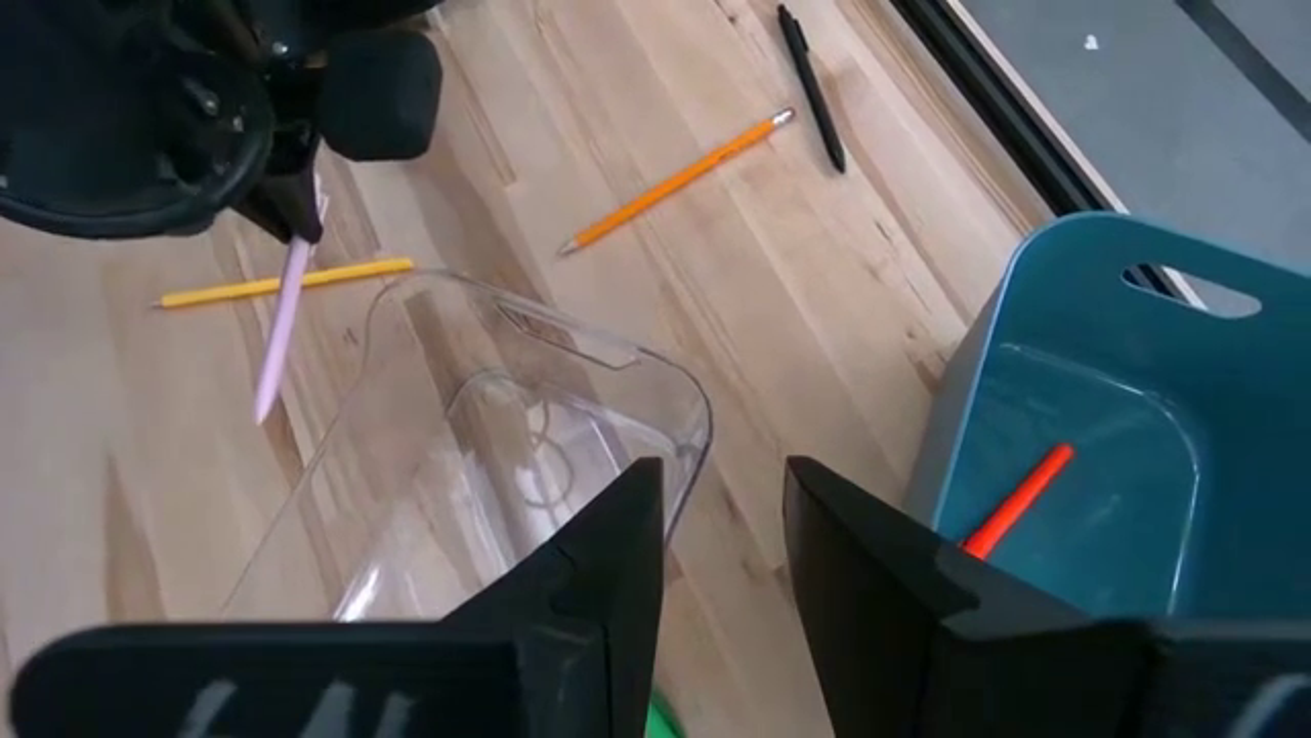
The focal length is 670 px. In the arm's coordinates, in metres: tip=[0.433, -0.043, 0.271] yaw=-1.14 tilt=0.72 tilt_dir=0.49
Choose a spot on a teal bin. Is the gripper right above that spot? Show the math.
Teal bin: pixel (1162, 531)
Spot straight below the gripper: (712, 578)
Error right in the picture ≈ 0.256 m
Error up in the picture ≈ 0.025 m
Picture right, in the arm's axes = (cos(yaw), sin(yaw)) = (cos(-1.14), sin(-1.14)) = (0.418, -0.909)
Picture up, in the arm's axes = (-sin(yaw), cos(yaw)) = (0.909, 0.418)
Move = error right × picture right + error up × picture up = 0.256 × (0.418, -0.909) + 0.025 × (0.909, 0.418) = (0.130, -0.222) m
Target = tip + move = (0.433, -0.043) + (0.130, -0.222) = (0.563, -0.265) m
Distance to move = √(0.130² + (-0.222)²) = 0.257 m
Lined up (within 0.02 m)? 0.257 ≥ 0.02, so no
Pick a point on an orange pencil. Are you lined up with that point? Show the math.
Orange pencil: pixel (767, 126)
Spot straight below the gripper: (712, 578)
Error right in the picture ≈ 0.043 m
Error up in the picture ≈ 0.300 m
Picture right, in the arm's axes = (cos(yaw), sin(yaw)) = (cos(-1.14), sin(-1.14)) = (0.418, -0.909)
Picture up, in the arm's axes = (-sin(yaw), cos(yaw)) = (0.909, 0.418)
Move = error right × picture right + error up × picture up = 0.043 × (0.418, -0.909) + 0.300 × (0.909, 0.418) = (0.291, 0.086) m
Target = tip + move = (0.433, -0.043) + (0.291, 0.086) = (0.724, 0.043) m
Distance to move = √(0.291² + 0.086²) = 0.303 m
Lined up (within 0.02 m)? 0.303 ≥ 0.02, so no
